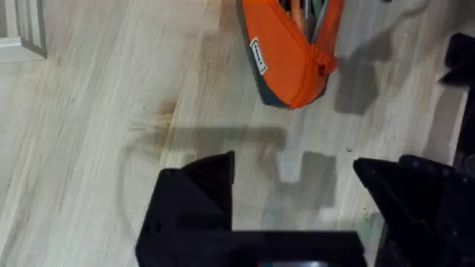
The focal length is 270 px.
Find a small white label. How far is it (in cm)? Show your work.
Location: (254, 44)
Edges: (252, 39), (264, 72)
Size in pixels = sqrt((264 - 252)**2 + (72 - 39)**2) = 35 px
Actual size ~ 3.6 cm
Distance from the camera = focal length * actual size / size in pixels = 270 * 3.6 / 35 = 27.8 cm
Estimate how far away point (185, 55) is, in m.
0.327
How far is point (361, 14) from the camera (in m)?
0.341
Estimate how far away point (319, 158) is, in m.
0.338
